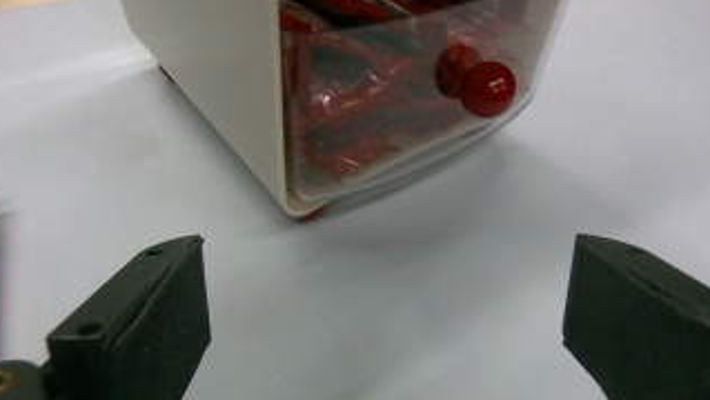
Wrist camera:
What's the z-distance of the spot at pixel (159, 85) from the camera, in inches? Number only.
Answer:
9.9
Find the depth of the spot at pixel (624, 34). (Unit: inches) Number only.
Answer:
12.5
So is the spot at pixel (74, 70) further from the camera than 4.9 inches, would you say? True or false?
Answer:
true
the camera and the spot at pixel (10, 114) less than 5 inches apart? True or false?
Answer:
false
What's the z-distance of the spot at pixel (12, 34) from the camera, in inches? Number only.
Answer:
11.2
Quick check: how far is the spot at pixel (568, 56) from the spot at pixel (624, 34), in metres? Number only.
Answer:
0.057
